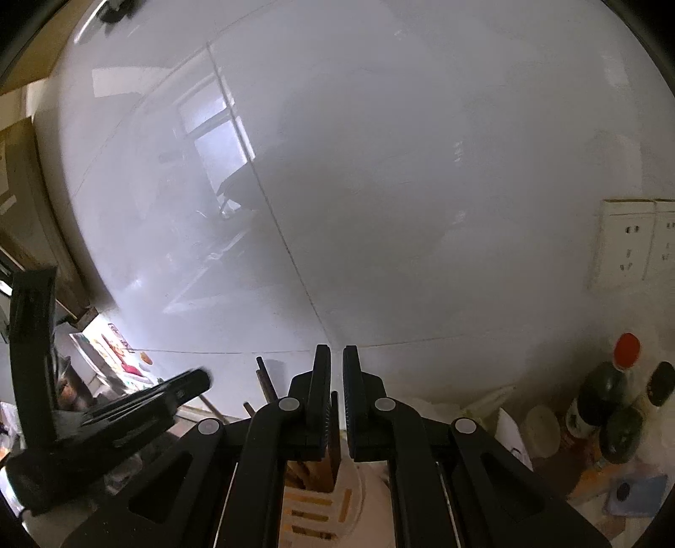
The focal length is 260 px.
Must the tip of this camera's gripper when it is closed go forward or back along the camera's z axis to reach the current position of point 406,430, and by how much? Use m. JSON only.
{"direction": "back", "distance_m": 0.062}

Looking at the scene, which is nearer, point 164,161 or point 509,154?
point 509,154

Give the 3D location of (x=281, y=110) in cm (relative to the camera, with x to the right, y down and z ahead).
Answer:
(-3.3, -10.5, 12.6)

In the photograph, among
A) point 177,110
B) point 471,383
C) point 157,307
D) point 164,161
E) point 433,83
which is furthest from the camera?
point 157,307

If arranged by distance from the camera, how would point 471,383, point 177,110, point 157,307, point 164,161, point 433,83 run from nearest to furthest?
point 433,83
point 177,110
point 164,161
point 471,383
point 157,307

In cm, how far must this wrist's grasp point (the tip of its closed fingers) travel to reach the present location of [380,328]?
8.1

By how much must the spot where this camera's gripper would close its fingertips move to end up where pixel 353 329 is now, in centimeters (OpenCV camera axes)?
(1.3, -0.2, 8.0)

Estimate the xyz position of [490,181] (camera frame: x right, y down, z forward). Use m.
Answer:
(0.089, -0.061, 0.122)

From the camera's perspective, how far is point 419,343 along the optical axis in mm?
201

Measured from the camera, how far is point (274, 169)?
15.0 cm

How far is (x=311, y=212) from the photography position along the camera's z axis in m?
0.161

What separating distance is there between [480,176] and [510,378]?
194 mm

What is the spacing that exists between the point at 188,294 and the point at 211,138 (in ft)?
0.519

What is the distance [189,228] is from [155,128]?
94 millimetres

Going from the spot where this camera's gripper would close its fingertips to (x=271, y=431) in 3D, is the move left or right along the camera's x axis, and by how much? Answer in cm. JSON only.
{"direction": "left", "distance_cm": 2.0}

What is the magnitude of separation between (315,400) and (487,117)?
0.161 m

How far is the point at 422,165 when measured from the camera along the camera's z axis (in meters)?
0.129

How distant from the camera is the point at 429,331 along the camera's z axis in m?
0.193

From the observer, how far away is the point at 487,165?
11.8cm

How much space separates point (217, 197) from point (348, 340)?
0.156 m

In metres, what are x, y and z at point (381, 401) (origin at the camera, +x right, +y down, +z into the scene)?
(0.015, 0.039, 0.081)

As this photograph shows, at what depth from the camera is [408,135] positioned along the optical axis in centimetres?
12.1

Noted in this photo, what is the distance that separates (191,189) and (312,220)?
0.335 feet

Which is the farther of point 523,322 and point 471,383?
point 471,383

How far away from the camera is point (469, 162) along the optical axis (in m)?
0.120

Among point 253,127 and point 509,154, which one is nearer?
point 509,154

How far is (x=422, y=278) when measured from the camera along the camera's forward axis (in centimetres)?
17.0
